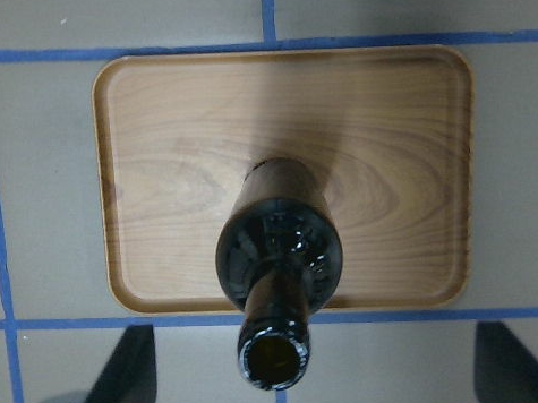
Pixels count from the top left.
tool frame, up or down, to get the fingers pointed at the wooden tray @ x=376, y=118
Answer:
up
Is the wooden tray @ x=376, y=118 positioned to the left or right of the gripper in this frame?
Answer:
right
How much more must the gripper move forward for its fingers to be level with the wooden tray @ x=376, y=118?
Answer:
28 cm
